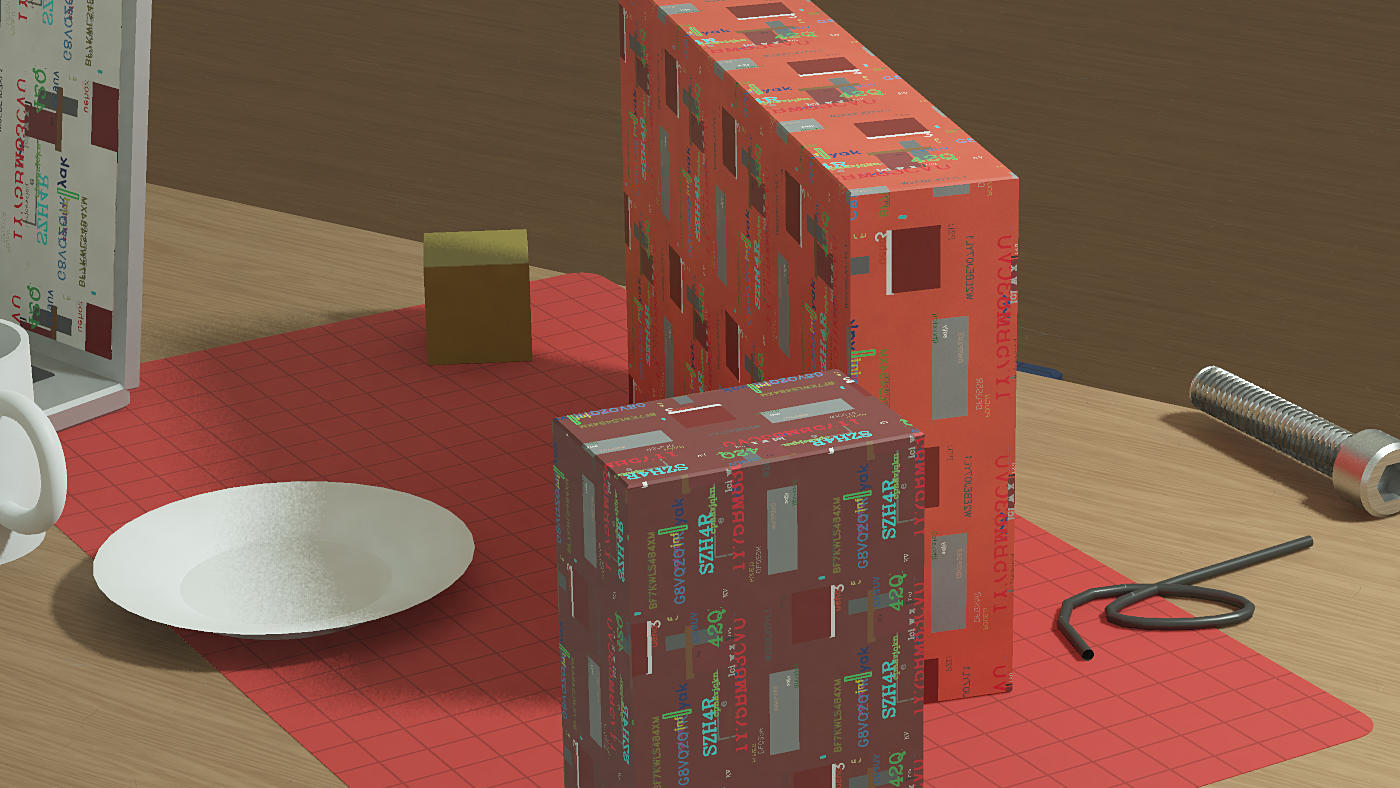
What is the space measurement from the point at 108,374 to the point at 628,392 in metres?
0.221

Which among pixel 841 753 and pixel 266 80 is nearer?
pixel 841 753

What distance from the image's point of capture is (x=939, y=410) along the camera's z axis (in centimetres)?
131.7

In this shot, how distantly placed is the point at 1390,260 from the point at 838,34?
8.125 ft

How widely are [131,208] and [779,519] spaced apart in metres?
0.570

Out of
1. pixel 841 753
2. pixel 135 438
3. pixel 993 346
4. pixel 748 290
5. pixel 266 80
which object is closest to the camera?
pixel 841 753

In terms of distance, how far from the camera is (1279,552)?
4.816ft

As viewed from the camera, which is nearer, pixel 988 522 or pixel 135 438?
pixel 988 522

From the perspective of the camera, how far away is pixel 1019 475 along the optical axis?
1552mm

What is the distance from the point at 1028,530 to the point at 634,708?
1.344 feet

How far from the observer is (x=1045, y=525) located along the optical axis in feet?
4.934

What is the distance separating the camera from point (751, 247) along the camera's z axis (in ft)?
4.615

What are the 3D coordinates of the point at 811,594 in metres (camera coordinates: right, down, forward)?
(0.033, 0.059, 1.130)

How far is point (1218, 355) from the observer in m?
3.611

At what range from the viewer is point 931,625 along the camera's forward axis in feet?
4.414

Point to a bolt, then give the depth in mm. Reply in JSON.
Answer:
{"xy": [1307, 439], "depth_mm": 1529}

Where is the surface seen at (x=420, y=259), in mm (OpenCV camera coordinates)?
(-132, -63, 1811)

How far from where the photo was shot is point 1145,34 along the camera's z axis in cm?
462.4
